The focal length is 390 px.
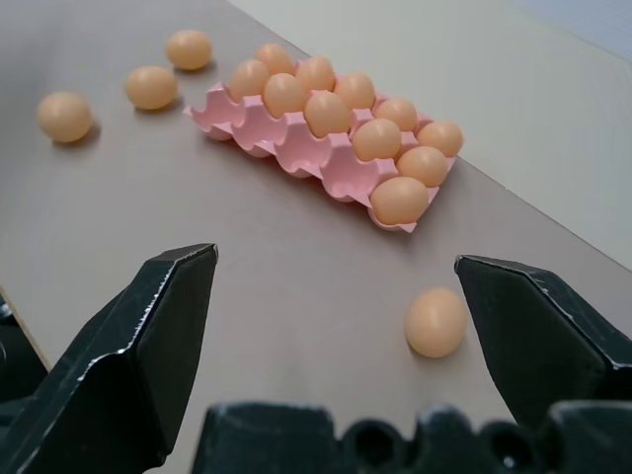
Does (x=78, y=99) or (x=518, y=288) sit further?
(x=78, y=99)

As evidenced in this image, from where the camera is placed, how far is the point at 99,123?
0.360 meters

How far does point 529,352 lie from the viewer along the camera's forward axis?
2.86 inches

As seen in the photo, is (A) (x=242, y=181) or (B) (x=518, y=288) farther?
(A) (x=242, y=181)

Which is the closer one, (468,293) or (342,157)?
(468,293)

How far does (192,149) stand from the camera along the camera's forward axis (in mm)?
354

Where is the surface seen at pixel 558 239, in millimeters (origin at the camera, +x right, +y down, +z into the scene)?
(212, 4, 332)

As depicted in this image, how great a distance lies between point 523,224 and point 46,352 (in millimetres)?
371

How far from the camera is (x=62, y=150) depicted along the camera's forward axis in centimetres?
33.5

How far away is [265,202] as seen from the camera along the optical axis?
1.069 ft

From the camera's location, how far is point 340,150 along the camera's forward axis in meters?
0.331

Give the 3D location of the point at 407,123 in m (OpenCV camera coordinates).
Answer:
(0.088, -0.101, 0.353)

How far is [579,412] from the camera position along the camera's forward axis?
1.97 inches

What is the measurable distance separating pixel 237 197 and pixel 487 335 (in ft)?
0.865

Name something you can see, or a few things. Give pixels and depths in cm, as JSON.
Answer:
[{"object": "single egg", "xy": [434, 321], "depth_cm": 24.4}]

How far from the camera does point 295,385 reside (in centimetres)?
23.7

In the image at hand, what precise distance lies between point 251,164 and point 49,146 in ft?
0.568

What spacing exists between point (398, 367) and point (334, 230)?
0.117 metres
